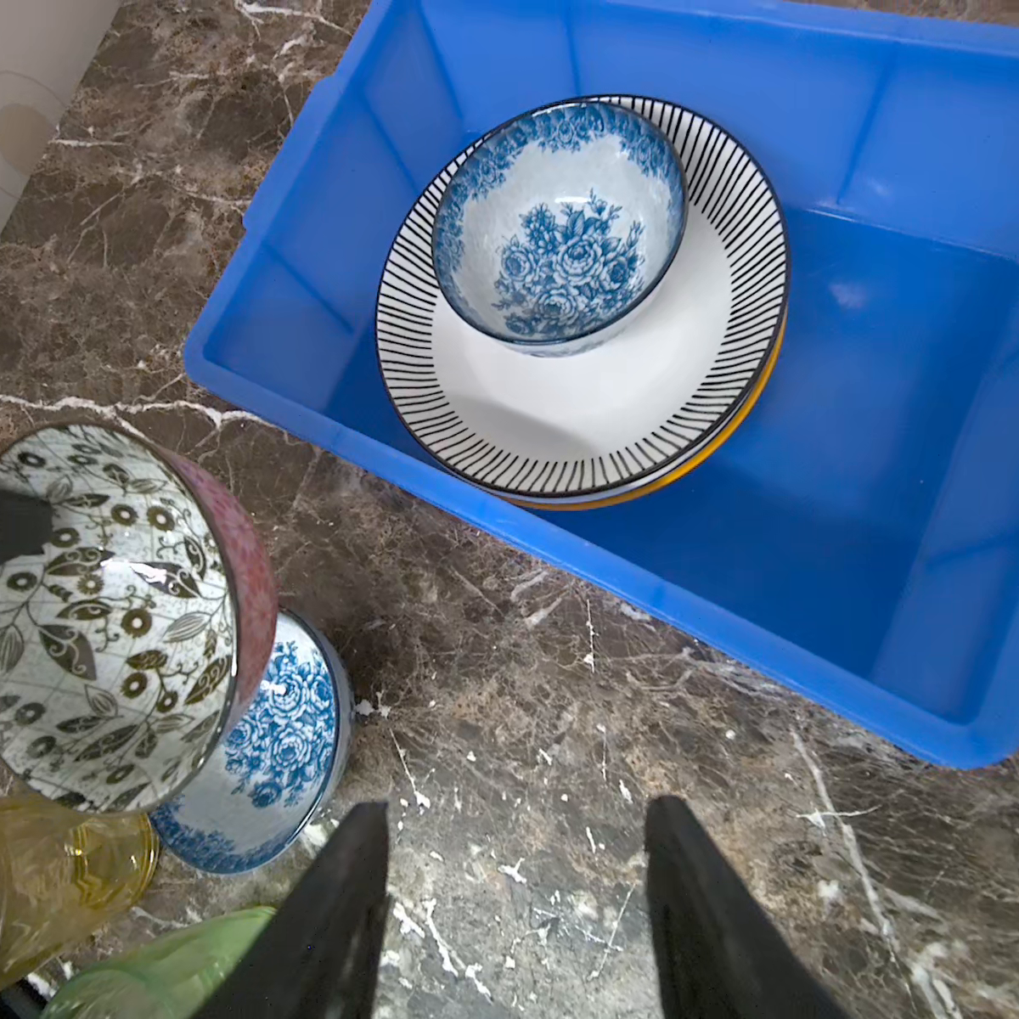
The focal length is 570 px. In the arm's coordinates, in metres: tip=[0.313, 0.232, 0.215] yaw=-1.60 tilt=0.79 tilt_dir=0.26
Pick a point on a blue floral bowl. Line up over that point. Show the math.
Blue floral bowl: pixel (559, 230)
Spot straight below the gripper: (624, 729)
Gap right in the image: about -0.017 m
Gap up in the image: about 0.237 m
Image right, in the arm's axes = (cos(yaw), sin(yaw)) = (cos(-1.60), sin(-1.60)) = (-0.029, -1.000)
Image up, in the arm's axes = (-sin(yaw), cos(yaw)) = (1.000, -0.029)
Move = gap right * image right + gap up * image up = -0.017 * (-0.029, -1.000) + 0.237 * (1.000, -0.029) = (0.237, 0.010) m
Goal = tip + move = (0.313, 0.232) + (0.237, 0.010) = (0.550, 0.242) m
Distance to move = sqrt(0.237^2 + 0.010^2) = 0.237 m
Lined up before the move (within 0.02 m)? 0.237 >= 0.02, so no
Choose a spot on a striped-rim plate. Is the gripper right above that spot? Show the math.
Striped-rim plate: pixel (586, 413)
Spot straight below the gripper: (624, 729)
Gap right in the image: about -0.008 m
Gap up in the image: about 0.143 m
Image right, in the arm's axes = (cos(yaw), sin(yaw)) = (cos(-1.60), sin(-1.60)) = (-0.029, -1.000)
Image up, in the arm's axes = (-sin(yaw), cos(yaw)) = (1.000, -0.029)
Move = gap right * image right + gap up * image up = -0.008 * (-0.029, -1.000) + 0.143 * (1.000, -0.029) = (0.143, 0.004) m
Goal = tip + move = (0.313, 0.232) + (0.143, 0.004) = (0.456, 0.236) m
Distance to move = sqrt(0.143^2 + 0.004^2) = 0.143 m
Lined up (within 0.02 m)? 0.143 >= 0.02, so no
